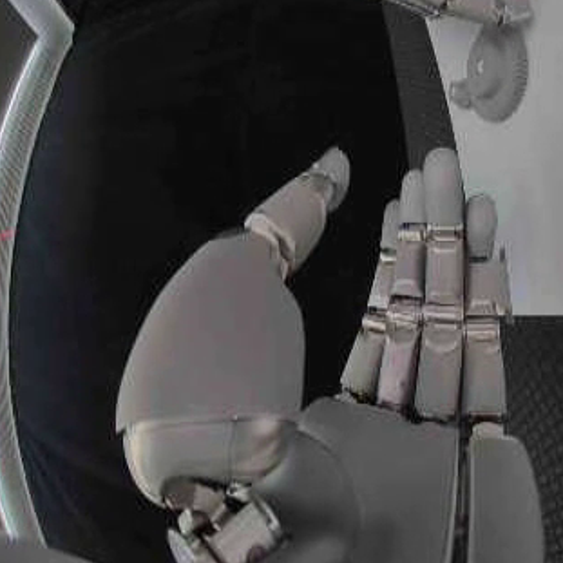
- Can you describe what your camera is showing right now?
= I see my grey robotic hand with its fingers extended over a black surface, with a grey toothed, gear-like part on a white surface at the upper right.
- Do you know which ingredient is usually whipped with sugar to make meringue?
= Egg whites
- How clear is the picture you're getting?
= It's somewhat soft and grainy, with muted colours.
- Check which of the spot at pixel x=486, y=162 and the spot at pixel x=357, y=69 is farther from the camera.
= spot at pixel x=357, y=69
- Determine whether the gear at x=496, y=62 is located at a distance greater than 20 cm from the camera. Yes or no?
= No
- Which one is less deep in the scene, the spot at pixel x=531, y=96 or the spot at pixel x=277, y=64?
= spot at pixel x=531, y=96
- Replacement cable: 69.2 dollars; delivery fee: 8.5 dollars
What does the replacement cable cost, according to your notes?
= 69.2 dollars
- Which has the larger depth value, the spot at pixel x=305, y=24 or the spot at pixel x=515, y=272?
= spot at pixel x=305, y=24
